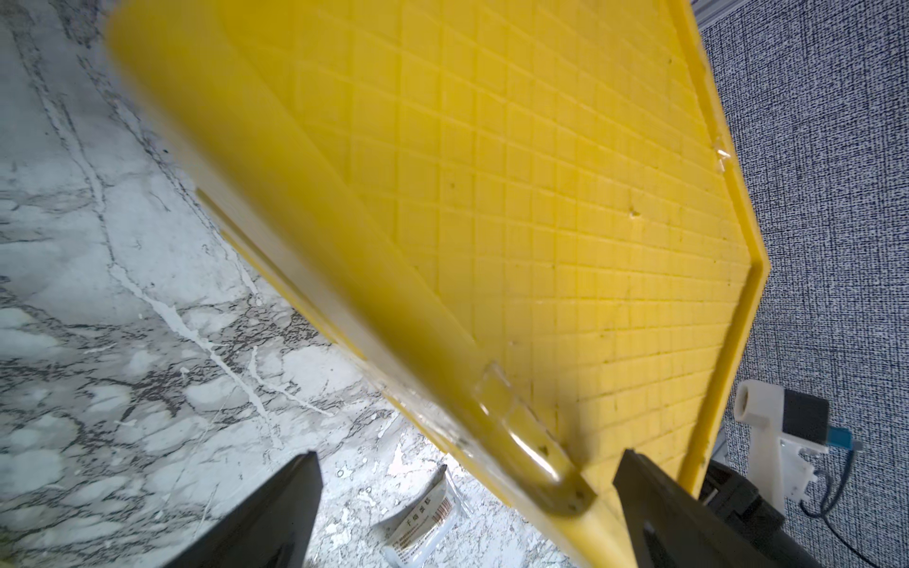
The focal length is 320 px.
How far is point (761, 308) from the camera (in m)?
0.582
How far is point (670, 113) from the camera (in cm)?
15.0
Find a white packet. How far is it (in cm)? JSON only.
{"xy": [431, 519], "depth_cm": 28.7}
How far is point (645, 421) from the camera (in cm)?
13.4
